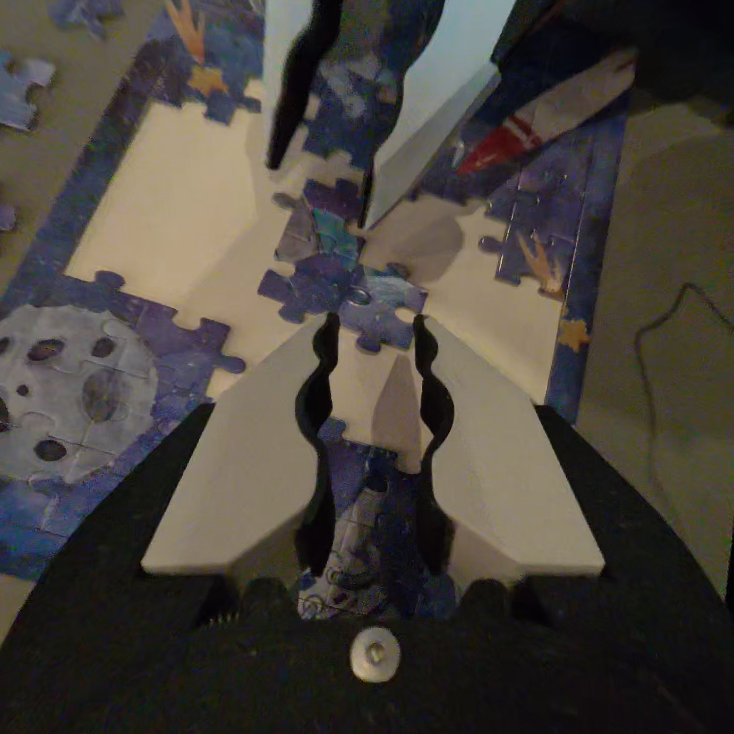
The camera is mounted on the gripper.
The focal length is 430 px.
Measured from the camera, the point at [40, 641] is 2.2 inches away.
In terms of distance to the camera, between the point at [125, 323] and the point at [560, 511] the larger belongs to the point at [125, 323].
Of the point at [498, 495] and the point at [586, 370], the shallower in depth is the point at [498, 495].
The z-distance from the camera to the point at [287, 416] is 3.6 inches.
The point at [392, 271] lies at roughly 6.8 inches from the camera.
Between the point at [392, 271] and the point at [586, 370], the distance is 3.6 inches.
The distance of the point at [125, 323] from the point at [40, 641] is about 4.8 inches.
